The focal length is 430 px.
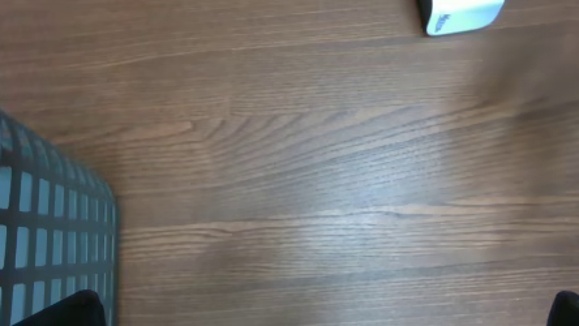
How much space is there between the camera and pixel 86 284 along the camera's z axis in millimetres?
382

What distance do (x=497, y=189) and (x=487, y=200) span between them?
0.019 m

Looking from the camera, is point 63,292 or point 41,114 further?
point 41,114

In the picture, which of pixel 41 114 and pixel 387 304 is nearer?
pixel 387 304

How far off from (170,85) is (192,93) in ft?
0.098

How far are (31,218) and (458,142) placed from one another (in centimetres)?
43.6

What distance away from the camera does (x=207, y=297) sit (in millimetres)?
480

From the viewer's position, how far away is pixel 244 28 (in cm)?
54.6

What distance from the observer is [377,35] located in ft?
1.757

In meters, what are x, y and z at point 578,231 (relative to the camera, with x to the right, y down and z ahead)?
(0.341, 0.081, 0.475)

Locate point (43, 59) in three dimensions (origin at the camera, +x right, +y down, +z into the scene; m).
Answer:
(-0.307, -0.130, 0.549)

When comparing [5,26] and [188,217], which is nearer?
[188,217]

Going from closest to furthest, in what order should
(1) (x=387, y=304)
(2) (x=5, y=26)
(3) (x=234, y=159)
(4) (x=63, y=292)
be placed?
(4) (x=63, y=292), (1) (x=387, y=304), (3) (x=234, y=159), (2) (x=5, y=26)

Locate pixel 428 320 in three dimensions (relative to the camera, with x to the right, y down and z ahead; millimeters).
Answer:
(156, 176, 464)

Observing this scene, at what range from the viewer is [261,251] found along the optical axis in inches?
19.21

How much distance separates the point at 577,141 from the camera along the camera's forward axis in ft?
1.627

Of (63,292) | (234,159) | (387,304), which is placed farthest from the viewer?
(234,159)

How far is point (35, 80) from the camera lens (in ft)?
1.783

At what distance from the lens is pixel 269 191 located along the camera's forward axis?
50.1 centimetres

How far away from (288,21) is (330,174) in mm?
205

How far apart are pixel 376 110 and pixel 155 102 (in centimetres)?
27.0

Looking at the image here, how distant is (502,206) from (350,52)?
0.264 meters

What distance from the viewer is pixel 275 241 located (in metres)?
0.489
